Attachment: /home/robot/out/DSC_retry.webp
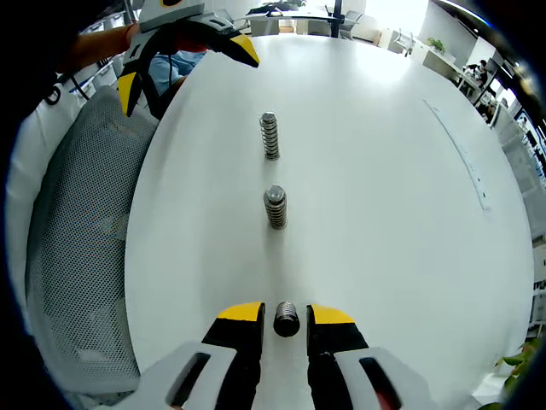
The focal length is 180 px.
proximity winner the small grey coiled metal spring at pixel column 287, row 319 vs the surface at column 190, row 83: The small grey coiled metal spring at pixel column 287, row 319
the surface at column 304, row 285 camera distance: 15.2 cm
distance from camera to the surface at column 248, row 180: 18.7 cm
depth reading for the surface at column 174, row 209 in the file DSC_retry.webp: 17.9 cm
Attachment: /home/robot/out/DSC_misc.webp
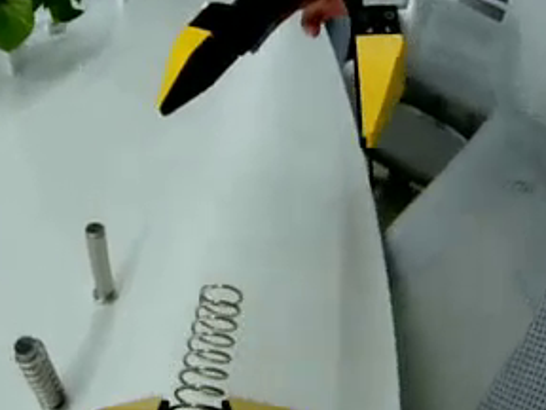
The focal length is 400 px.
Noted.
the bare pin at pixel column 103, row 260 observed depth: 22.2 cm
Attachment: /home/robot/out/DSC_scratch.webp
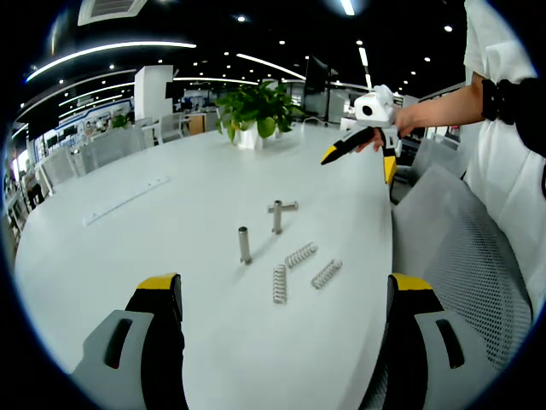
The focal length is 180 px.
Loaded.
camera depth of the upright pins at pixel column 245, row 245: 21.8 cm
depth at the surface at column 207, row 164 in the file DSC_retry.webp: 19.6 cm
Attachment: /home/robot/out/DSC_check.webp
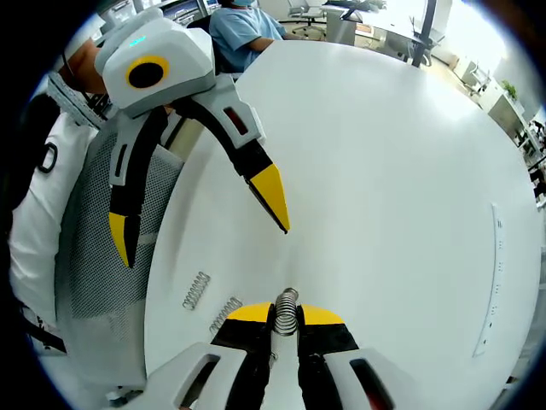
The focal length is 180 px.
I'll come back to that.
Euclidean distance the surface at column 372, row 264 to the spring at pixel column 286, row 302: 12.2 cm
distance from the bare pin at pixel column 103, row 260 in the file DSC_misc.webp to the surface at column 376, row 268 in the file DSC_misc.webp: 20.9 cm
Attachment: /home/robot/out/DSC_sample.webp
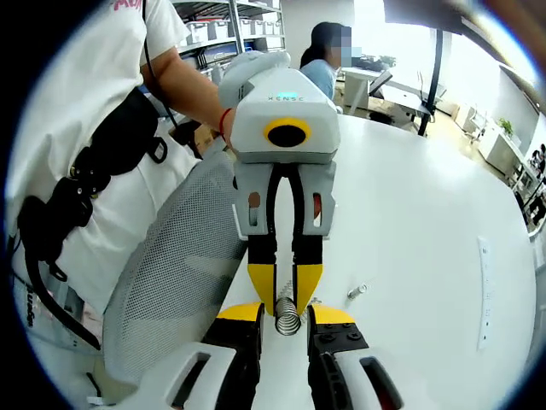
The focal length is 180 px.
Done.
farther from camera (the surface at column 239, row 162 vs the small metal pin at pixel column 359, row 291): The small metal pin at pixel column 359, row 291
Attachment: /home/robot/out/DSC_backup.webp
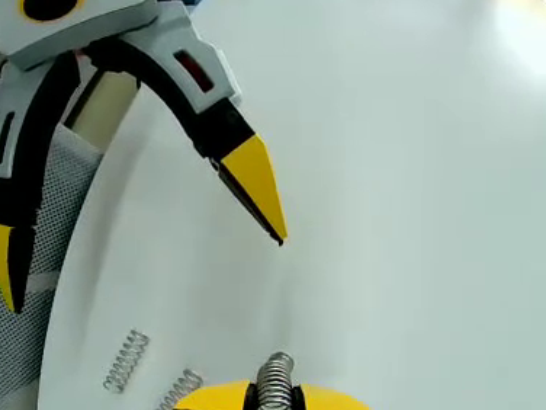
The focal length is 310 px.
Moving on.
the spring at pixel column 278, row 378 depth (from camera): 10.6 cm
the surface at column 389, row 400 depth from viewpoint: 16.4 cm
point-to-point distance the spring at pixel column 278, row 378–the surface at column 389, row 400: 11.4 cm
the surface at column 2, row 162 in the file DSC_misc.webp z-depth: 34.0 cm
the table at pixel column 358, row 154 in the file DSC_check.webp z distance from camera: 21.8 cm
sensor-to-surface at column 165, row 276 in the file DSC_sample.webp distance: 23.4 cm
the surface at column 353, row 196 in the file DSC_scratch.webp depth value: 43.0 cm
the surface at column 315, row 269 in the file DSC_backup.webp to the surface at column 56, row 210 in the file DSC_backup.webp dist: 23.6 cm
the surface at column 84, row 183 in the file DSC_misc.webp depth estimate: 33.5 cm
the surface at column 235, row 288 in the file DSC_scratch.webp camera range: 20.0 cm
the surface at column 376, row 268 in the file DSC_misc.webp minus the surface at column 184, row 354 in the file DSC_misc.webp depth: 9.3 cm
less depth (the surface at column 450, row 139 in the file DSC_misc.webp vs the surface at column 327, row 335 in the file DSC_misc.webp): The surface at column 327, row 335 in the file DSC_misc.webp
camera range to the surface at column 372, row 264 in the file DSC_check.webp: 18.2 cm
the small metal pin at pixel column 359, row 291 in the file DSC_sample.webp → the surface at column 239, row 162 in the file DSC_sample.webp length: 21.6 cm
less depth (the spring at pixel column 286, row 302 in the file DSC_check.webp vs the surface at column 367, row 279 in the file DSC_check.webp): The spring at pixel column 286, row 302 in the file DSC_check.webp
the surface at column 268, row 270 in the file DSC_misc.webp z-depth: 29.4 cm
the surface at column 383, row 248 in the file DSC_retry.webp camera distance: 16.1 cm
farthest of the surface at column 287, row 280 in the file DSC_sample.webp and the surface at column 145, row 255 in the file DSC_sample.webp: The surface at column 287, row 280 in the file DSC_sample.webp
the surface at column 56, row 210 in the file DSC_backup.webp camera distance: 23.5 cm
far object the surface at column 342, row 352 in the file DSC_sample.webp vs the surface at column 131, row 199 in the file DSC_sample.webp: The surface at column 131, row 199 in the file DSC_sample.webp
